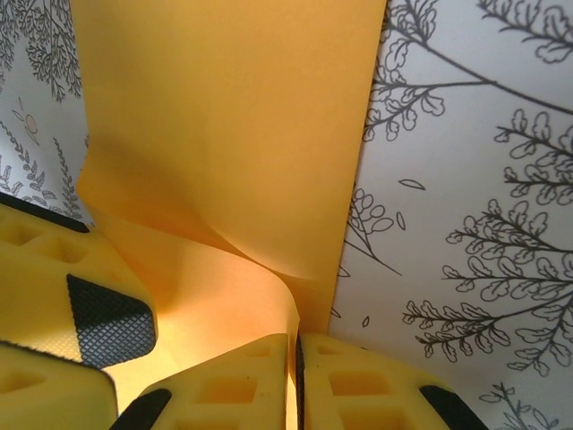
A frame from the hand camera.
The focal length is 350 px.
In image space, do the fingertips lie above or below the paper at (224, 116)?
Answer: below
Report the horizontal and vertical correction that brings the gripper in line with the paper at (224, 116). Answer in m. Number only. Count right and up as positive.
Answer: [-0.017, 0.057]
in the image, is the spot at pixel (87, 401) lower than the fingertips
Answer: yes
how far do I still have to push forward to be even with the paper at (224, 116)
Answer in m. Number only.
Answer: 0.018
